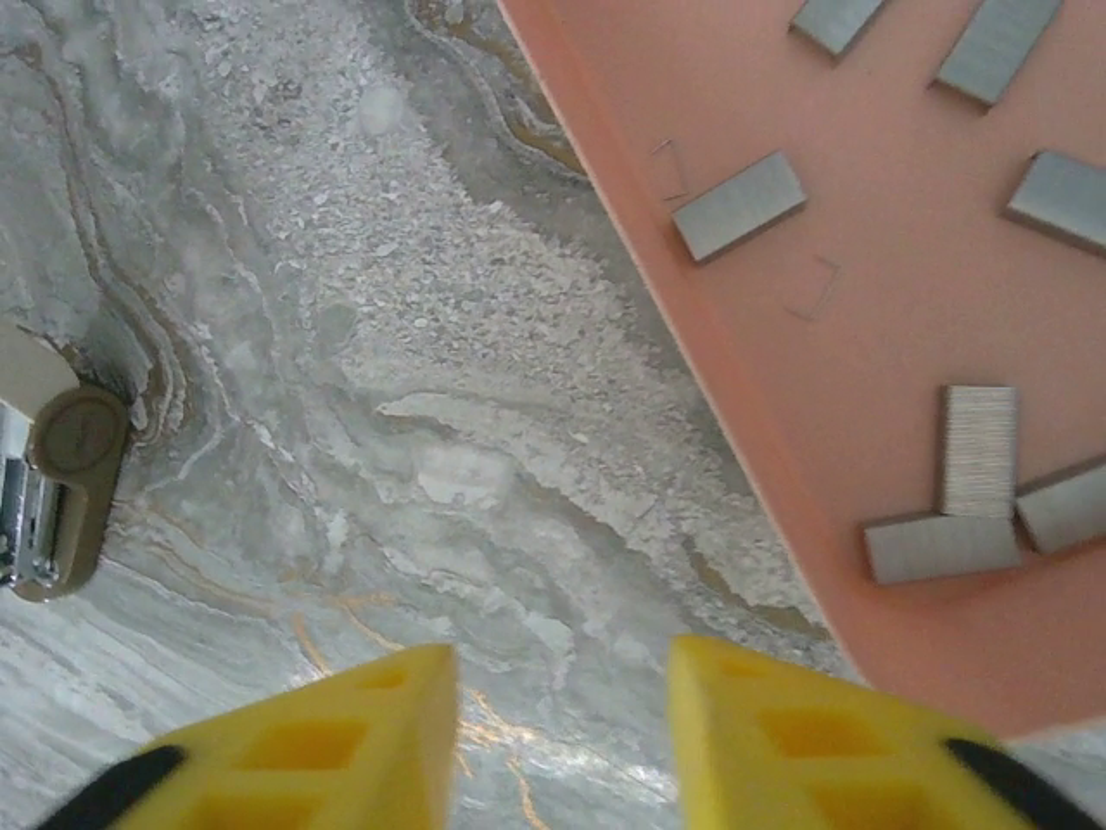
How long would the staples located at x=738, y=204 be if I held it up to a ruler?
About 2.6 cm, I think.
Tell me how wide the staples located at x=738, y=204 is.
1.2 cm
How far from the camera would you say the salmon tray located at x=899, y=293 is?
Somewhere near 13.7 cm.
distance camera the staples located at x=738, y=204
It's about 14.0 cm away.
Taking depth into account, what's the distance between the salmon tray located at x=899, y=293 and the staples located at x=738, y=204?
3.7 cm
